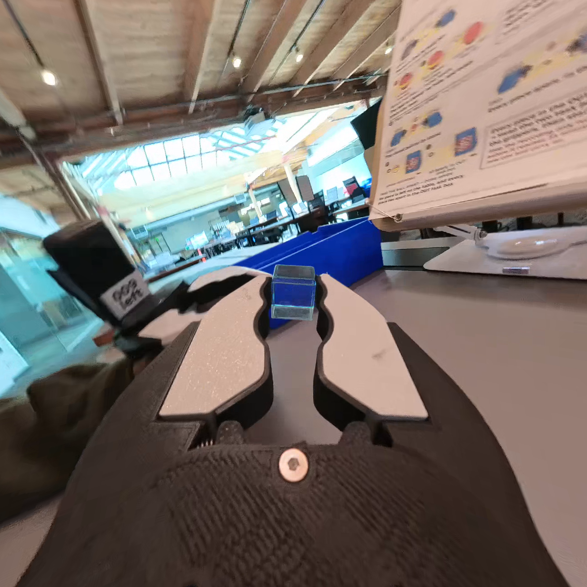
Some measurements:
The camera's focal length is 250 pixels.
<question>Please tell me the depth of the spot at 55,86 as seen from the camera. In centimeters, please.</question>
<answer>About 329.6 centimeters from the camera.</answer>
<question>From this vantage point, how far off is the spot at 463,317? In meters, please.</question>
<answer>About 0.264 meters.</answer>
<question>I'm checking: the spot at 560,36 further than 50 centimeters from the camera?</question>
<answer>no</answer>
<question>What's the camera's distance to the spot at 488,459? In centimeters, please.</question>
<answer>5.5 centimeters.</answer>
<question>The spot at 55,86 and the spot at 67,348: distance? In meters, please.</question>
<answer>About 3.961 meters apart.</answer>
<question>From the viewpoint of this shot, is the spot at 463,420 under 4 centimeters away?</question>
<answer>no</answer>
